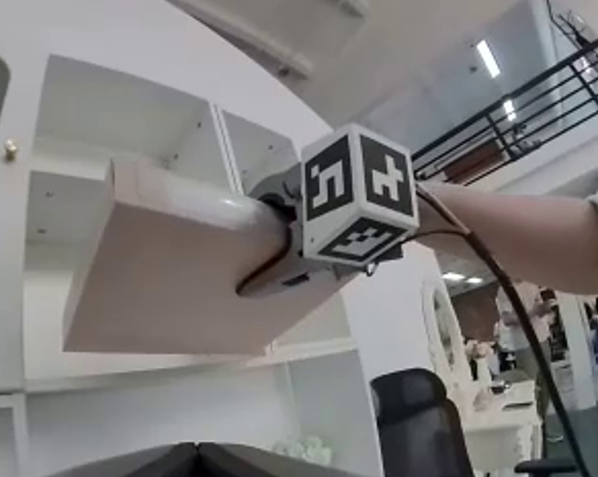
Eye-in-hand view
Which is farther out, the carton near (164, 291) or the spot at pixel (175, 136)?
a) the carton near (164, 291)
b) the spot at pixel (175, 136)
b
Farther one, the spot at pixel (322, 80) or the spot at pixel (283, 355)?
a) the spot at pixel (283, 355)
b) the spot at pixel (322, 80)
b
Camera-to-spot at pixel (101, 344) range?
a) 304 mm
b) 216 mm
a
